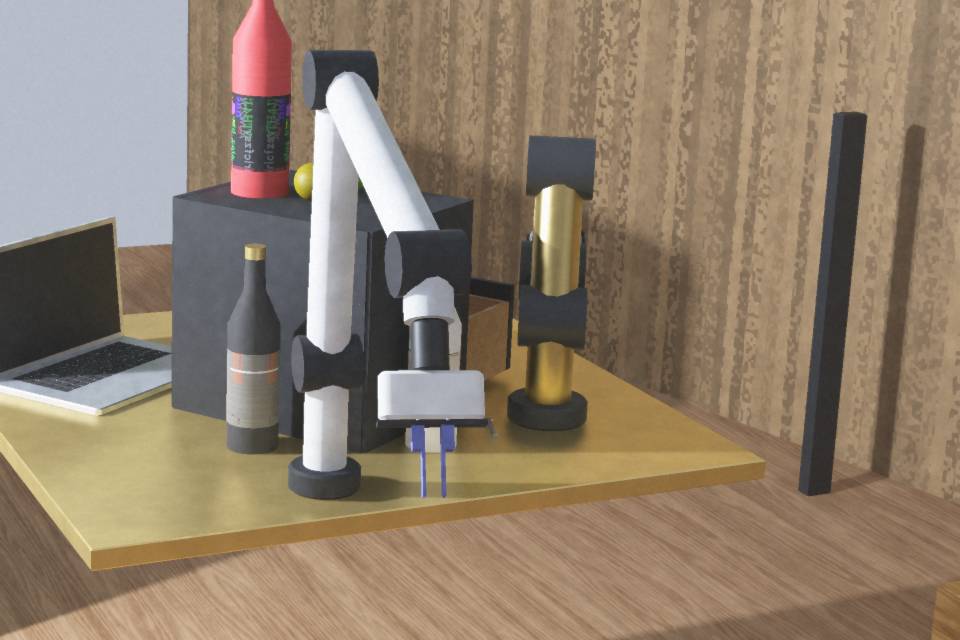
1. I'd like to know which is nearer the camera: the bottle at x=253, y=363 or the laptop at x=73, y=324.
bottle
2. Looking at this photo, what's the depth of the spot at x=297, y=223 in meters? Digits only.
2.91
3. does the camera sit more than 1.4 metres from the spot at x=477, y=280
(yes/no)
yes
